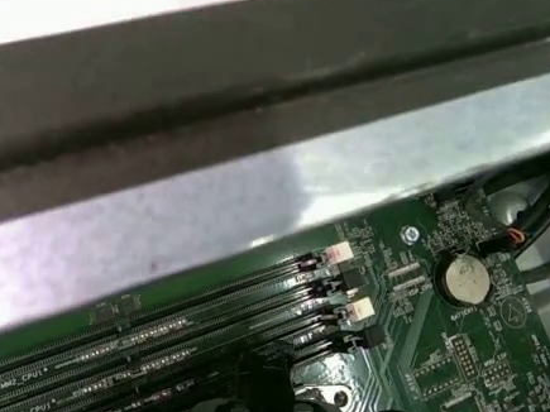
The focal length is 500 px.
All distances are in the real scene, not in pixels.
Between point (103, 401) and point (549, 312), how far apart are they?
19.9cm

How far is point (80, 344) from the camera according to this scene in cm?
16.5

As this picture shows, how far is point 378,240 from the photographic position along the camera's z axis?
20.8cm

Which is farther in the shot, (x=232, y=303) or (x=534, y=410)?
(x=534, y=410)

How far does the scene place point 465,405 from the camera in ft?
0.667

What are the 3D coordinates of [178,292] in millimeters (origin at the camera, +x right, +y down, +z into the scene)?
(-34, 31, 178)

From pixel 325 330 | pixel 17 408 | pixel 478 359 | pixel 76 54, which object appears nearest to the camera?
pixel 76 54

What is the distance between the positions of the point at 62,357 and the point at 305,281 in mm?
89

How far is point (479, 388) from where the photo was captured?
20.7 cm

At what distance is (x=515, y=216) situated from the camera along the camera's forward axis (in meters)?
0.246

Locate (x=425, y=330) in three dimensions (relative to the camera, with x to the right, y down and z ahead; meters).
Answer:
(0.059, 0.049, 0.205)

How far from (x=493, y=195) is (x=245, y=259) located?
133 millimetres

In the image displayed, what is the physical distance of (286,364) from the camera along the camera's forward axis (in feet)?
0.600

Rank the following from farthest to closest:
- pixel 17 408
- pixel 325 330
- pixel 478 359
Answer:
1. pixel 478 359
2. pixel 325 330
3. pixel 17 408

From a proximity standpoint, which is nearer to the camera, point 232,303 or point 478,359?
point 232,303

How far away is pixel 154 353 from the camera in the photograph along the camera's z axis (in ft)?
0.561

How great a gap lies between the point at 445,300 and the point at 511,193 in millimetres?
75

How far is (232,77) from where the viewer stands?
3.5 cm

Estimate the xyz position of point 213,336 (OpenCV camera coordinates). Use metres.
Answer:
(-0.022, 0.046, 0.178)

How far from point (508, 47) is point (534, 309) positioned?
20.7 centimetres

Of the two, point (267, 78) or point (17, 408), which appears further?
point (17, 408)

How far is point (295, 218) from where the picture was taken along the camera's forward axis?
0.121 feet
